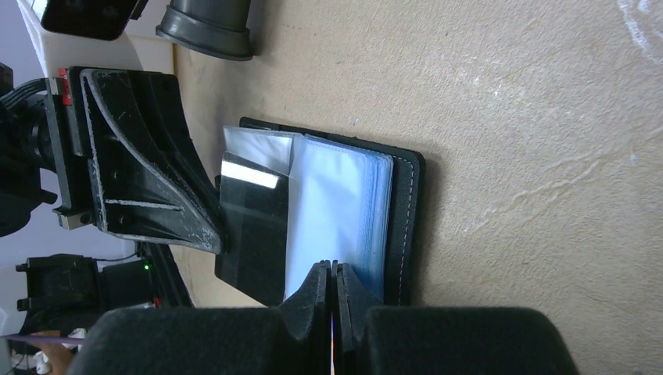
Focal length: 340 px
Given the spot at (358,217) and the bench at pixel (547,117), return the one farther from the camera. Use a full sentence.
In terms of distance to the camera, between the spot at (358,217) and the bench at pixel (547,117) the larger belongs to the spot at (358,217).

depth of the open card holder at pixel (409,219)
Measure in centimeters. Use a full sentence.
The open card holder at pixel (409,219) has a depth from the camera of 12.6 centimeters.

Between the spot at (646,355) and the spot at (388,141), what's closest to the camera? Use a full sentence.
In this photo, of the spot at (646,355) and the spot at (388,141), the one closer to the camera is the spot at (646,355).

